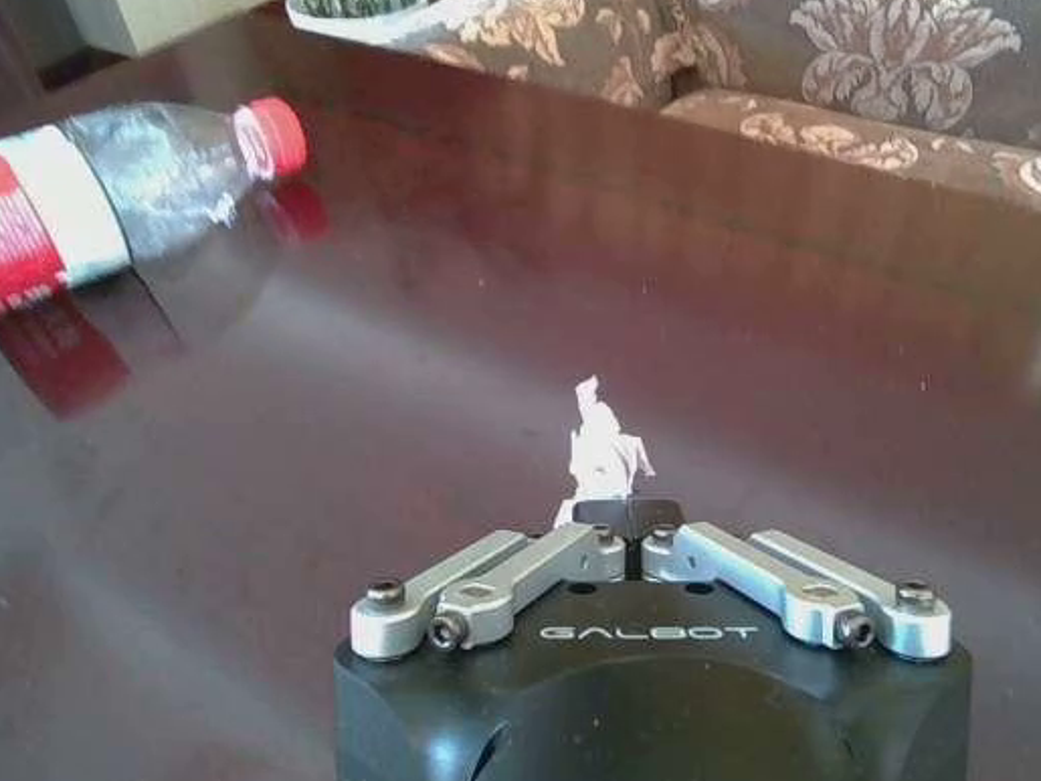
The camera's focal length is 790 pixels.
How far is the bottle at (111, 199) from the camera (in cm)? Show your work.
True span ~ 6.0 cm
Endpoints: (81, 118), (135, 262)
Span in pixels = sqrt((135 - 81)**2 + (262 - 118)**2) = 154 px
Distance from the camera = focal length * true span / span in pixels = 790 * 6.0 / 154 = 30.8 cm
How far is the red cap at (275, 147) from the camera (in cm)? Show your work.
True span ~ 3.6 cm
Endpoints: (256, 100), (287, 177)
Span in pixels = sqrt((287 - 256)**2 + (177 - 100)**2) = 83 px
Distance from the camera = focal length * true span / span in pixels = 790 * 3.6 / 83 = 34.3 cm
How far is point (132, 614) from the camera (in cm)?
22.2
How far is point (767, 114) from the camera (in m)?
1.220
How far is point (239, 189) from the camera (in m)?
0.349
